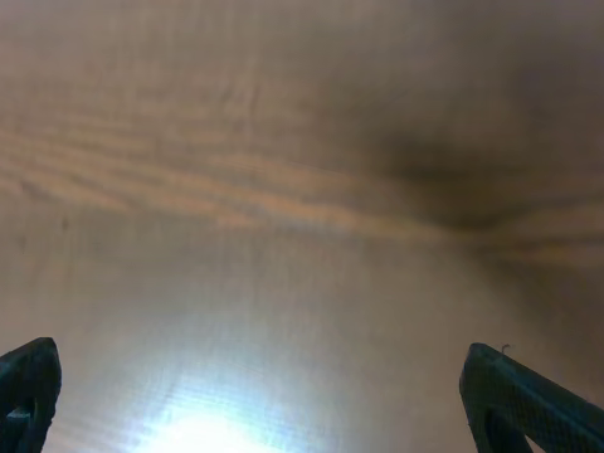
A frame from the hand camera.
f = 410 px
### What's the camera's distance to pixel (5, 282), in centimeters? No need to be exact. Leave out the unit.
29

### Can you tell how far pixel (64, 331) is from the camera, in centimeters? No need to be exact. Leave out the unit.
28

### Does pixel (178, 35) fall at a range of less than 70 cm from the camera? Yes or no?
yes

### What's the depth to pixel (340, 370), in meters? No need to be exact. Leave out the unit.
0.26

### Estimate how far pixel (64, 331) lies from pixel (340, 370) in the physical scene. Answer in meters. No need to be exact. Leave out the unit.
0.20

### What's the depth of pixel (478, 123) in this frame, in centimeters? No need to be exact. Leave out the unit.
29

